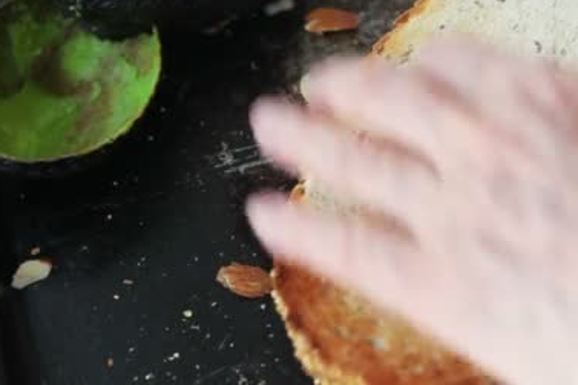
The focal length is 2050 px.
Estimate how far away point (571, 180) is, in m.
0.593
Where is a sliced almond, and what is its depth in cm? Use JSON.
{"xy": [246, 281], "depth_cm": 71.9}
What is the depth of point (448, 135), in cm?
59.7
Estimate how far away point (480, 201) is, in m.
0.593
